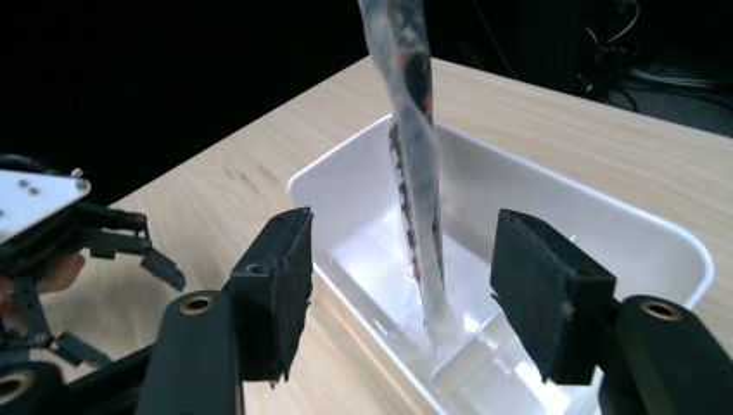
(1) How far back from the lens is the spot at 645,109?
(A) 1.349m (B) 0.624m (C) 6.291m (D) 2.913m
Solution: A
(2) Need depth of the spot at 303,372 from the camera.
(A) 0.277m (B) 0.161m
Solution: A
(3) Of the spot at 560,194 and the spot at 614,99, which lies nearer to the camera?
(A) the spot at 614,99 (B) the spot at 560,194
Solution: B
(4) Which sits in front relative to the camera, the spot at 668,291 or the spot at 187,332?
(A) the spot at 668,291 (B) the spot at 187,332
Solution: B
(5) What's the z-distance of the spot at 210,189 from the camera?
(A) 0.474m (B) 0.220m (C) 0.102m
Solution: A
